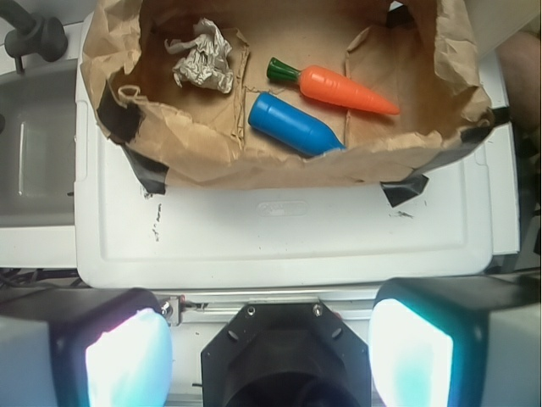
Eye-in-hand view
Seen from the camera, the blue bottle at (292, 125) lies at a depth of 24.4 centimeters.
Seen from the camera, the white table at (279, 233) lies at a depth of 26.6 centimeters.
Seen from the camera, the spot at pixel (79, 250) lies at a depth of 26.8 centimeters.
Seen from the camera, the carrot at (343, 87) lies at a depth of 24.8 centimeters.
Seen from the camera, the spot at pixel (227, 155) lies at a depth of 13.9 centimeters.
Seen from the camera, the brown bag at (211, 157) lies at a depth of 14.2 centimeters.
The crumpled paper ball at (202, 58) appears at a camera distance of 24.2 centimeters.
